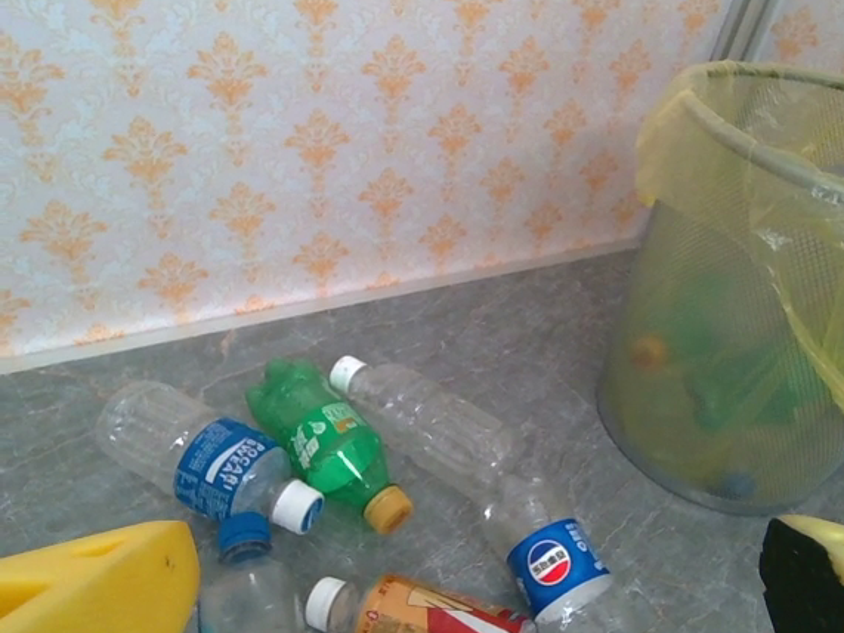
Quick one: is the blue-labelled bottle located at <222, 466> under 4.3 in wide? yep
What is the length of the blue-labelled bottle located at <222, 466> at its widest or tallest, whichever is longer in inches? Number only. 6.4
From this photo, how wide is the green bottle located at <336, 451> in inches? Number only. 2.3
